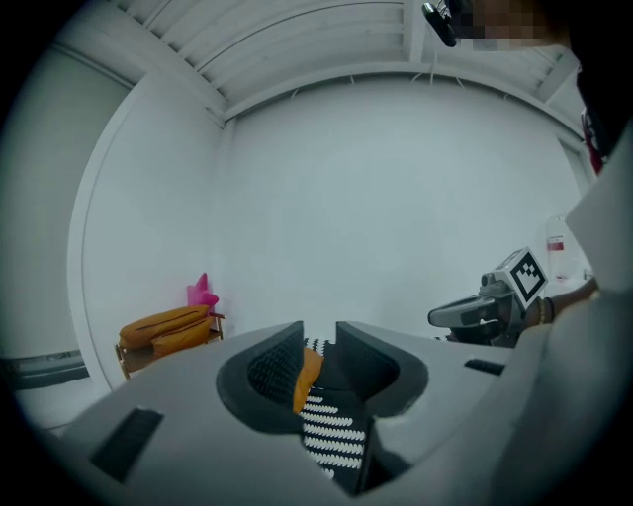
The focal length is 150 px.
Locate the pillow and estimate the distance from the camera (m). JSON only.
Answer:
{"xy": [308, 377], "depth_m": 0.620}

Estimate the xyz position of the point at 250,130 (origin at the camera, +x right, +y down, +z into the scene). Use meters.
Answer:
(-0.660, -1.163, 1.134)

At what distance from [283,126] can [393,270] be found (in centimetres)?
139.7

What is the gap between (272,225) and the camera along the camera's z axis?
976 mm

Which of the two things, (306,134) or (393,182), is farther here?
(306,134)

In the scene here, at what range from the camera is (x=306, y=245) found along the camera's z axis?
2.961 feet

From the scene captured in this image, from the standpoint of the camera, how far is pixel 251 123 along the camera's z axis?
1.147 m

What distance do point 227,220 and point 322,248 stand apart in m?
0.834

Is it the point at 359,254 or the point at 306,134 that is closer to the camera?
the point at 359,254

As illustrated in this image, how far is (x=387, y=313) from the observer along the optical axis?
2.458 feet

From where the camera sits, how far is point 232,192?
1.107m

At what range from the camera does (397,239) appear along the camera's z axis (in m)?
0.764

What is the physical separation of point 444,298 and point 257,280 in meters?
1.171

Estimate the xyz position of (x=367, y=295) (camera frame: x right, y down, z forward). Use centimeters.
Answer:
(26.9, 25.1, 78.7)

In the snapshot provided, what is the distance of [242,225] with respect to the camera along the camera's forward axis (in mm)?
1050

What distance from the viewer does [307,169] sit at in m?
0.936

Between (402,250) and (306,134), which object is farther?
(306,134)

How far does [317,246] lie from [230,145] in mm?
1369
